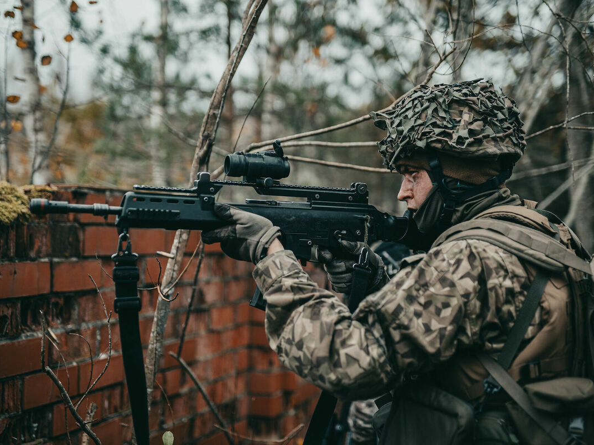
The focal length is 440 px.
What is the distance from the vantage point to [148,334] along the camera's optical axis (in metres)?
2.50

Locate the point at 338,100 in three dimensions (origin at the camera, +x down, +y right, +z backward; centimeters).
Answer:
(-246, 84, -885)

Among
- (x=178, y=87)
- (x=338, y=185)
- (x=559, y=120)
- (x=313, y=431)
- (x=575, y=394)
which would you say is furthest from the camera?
(x=338, y=185)

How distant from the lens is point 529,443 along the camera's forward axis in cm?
141

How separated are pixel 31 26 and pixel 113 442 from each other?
3.50 metres

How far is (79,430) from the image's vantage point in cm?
209

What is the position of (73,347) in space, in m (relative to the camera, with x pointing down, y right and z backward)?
(0.59, -1.06, -2.08)

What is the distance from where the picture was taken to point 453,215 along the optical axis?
6.09 feet

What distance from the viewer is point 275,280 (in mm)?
1616

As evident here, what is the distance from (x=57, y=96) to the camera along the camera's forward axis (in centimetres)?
1130

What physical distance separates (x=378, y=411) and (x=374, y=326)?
0.63m

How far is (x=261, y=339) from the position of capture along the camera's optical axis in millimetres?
3189

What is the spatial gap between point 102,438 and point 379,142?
2030 mm

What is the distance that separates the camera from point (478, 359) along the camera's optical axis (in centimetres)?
149

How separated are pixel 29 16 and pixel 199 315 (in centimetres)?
330

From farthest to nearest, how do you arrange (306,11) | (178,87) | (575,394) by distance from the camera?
(306,11), (178,87), (575,394)

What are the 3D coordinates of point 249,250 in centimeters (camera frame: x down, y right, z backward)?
(11, -19, -178)

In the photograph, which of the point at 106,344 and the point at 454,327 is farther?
the point at 106,344

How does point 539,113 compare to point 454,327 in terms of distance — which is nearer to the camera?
point 454,327

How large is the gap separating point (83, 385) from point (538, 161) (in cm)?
775

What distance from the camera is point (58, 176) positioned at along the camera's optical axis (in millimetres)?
4887

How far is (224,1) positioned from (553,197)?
5051 millimetres

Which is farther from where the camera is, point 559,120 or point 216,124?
point 559,120
